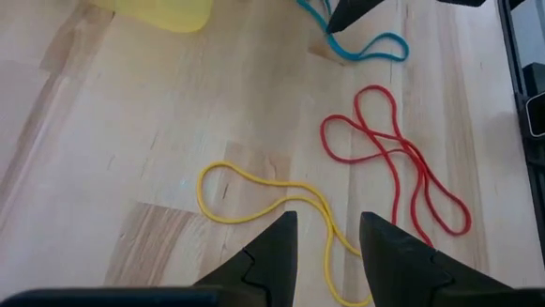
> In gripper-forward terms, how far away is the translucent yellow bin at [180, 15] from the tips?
Approximately 13.8 centimeters.
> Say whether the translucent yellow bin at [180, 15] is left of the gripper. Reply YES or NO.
YES
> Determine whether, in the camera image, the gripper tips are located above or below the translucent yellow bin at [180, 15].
Below.
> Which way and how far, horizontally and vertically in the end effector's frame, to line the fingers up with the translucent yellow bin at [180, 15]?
Left 9.6 centimeters, up 8.6 centimeters.
